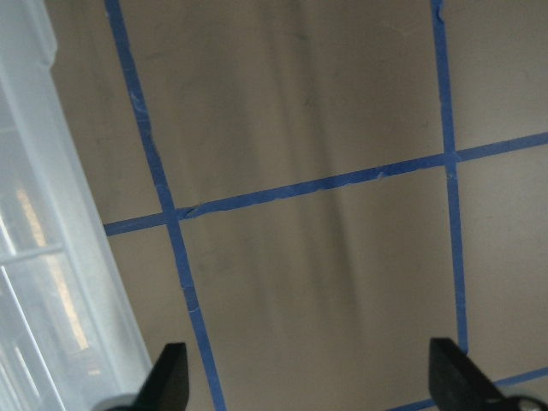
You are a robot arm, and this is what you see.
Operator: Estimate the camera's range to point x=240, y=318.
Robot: The camera is 34.9 cm from point x=240, y=318.
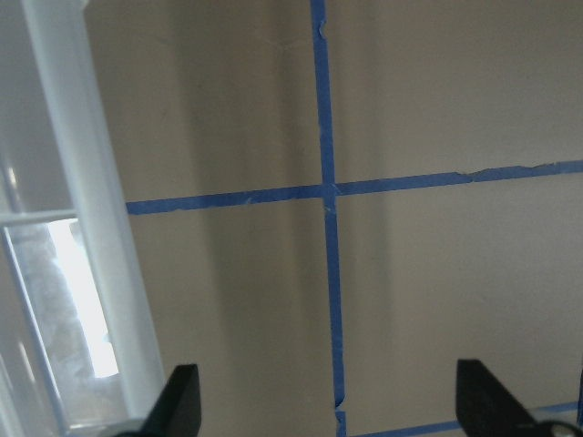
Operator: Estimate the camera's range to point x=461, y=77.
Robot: The camera is 31.7 cm from point x=461, y=77.
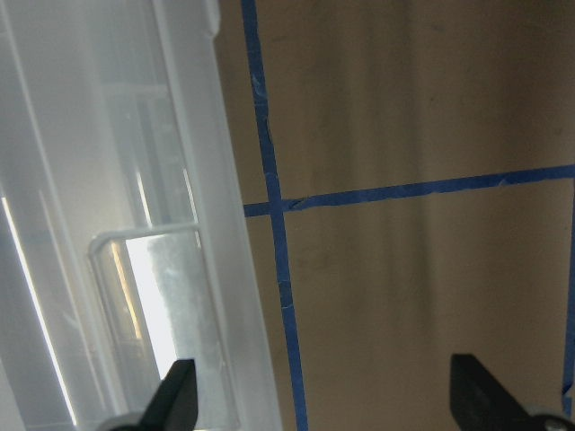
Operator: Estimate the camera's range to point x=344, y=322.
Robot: The camera is 35.0 cm from point x=344, y=322.
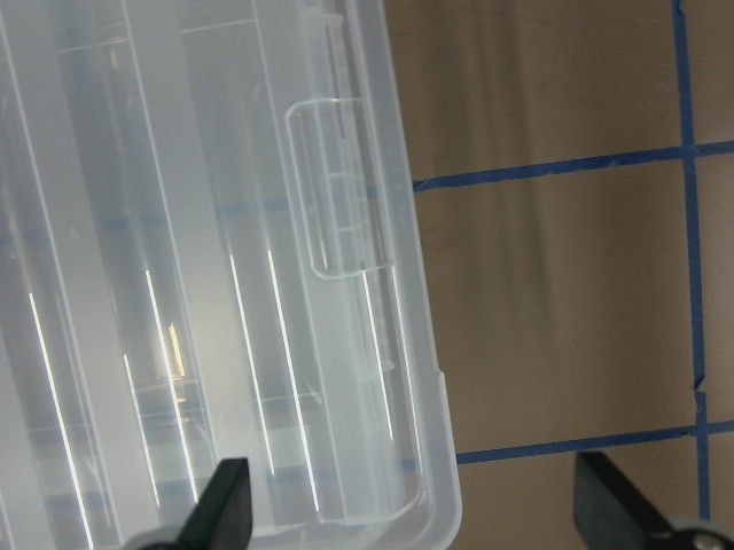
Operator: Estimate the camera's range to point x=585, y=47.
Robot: The camera is 42.5 cm from point x=585, y=47.
